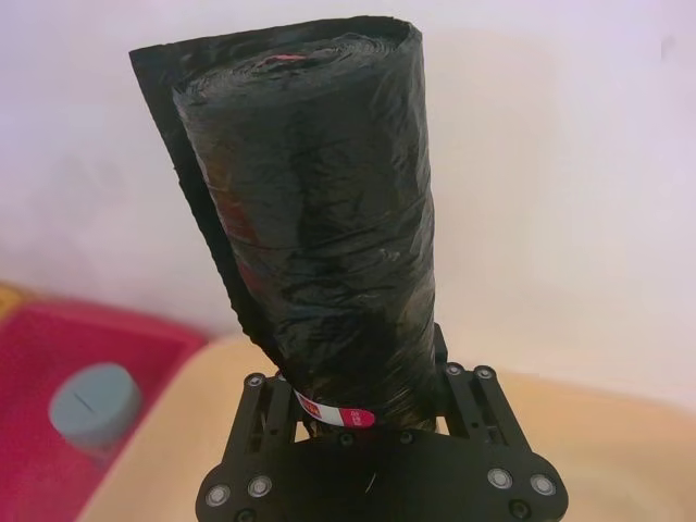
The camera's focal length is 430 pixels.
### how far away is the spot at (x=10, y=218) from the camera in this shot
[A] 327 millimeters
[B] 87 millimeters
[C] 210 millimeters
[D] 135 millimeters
[A]

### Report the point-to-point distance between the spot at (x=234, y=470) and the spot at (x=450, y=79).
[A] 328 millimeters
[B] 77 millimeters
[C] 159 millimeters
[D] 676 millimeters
[C]

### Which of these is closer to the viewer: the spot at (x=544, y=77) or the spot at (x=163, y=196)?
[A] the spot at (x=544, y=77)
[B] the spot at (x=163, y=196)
[A]

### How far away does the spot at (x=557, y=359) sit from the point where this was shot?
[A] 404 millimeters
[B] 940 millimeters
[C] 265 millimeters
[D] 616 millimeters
[C]

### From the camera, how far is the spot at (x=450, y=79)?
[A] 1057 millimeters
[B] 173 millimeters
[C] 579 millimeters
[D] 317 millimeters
[B]

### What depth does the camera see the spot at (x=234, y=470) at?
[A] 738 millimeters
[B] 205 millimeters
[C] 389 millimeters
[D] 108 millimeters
[D]

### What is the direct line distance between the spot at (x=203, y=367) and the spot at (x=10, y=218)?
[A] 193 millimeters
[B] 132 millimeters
[A]

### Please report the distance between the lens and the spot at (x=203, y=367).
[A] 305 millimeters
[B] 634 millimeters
[A]

